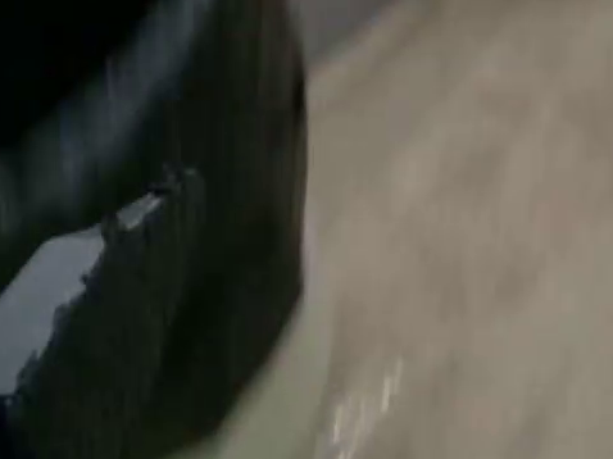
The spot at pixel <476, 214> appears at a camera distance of 29.3 inches.
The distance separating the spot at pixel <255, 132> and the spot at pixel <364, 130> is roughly 27.6 inches.
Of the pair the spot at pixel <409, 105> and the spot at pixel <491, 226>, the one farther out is the spot at pixel <409, 105>.
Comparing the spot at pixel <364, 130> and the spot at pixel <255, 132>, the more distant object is the spot at pixel <364, 130>.
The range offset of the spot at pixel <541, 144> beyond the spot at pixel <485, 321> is 7.0 inches.
